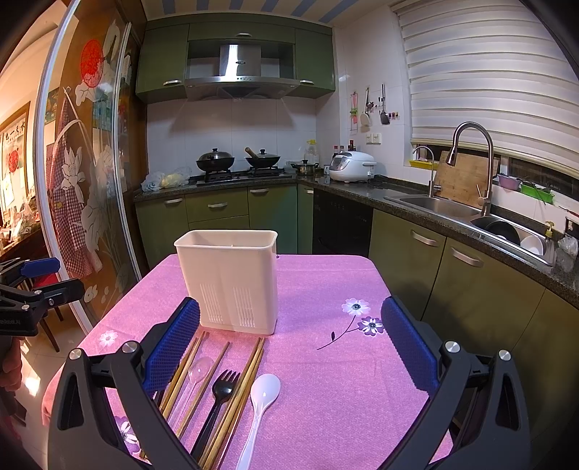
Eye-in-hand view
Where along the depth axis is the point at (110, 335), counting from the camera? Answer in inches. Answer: 11.4
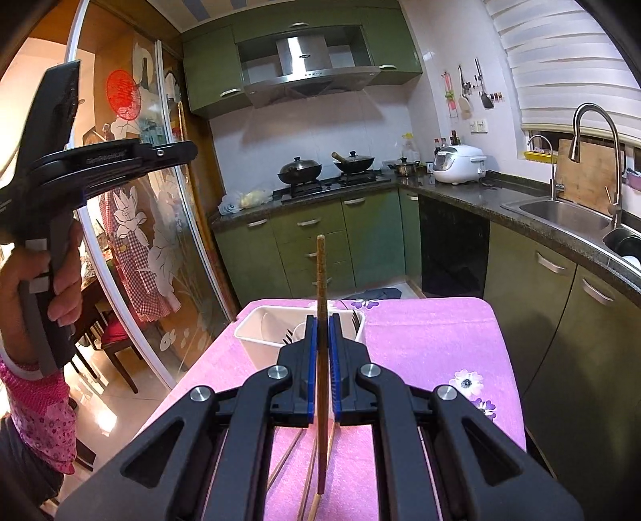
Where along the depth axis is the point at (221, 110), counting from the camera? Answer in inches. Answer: 62.1
